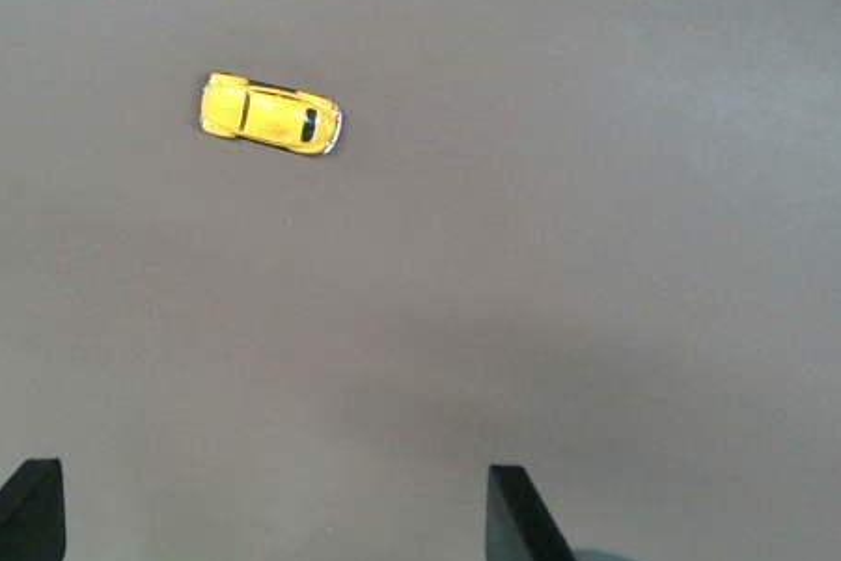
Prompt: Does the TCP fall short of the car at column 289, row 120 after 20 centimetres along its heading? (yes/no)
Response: Yes

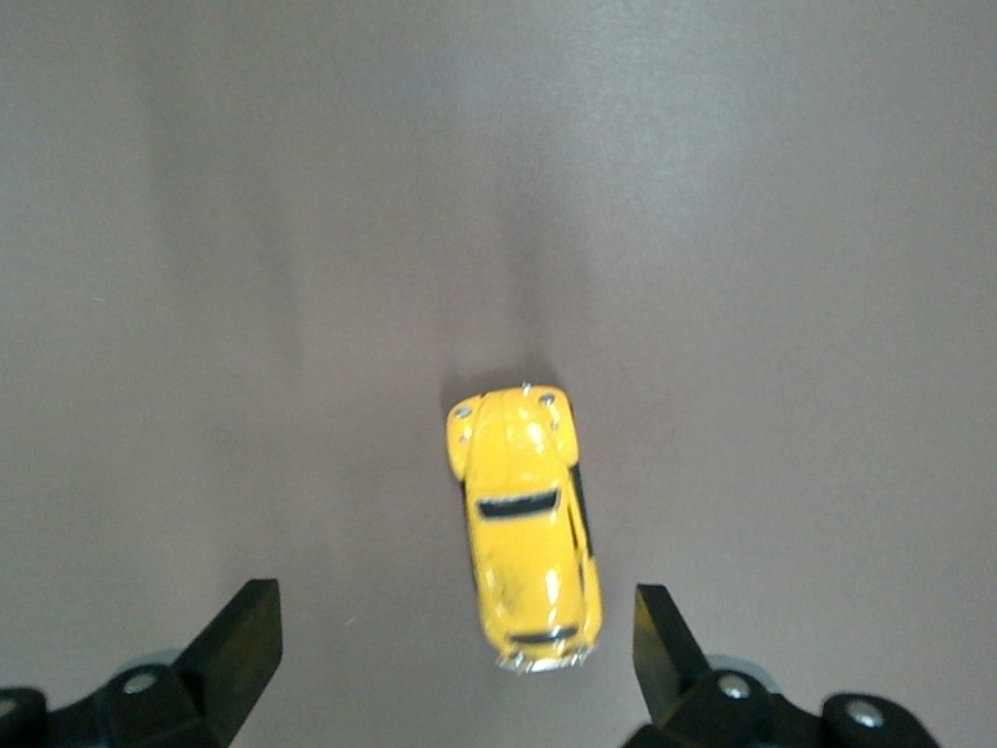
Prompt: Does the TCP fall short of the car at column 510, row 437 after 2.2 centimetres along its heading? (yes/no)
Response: Yes

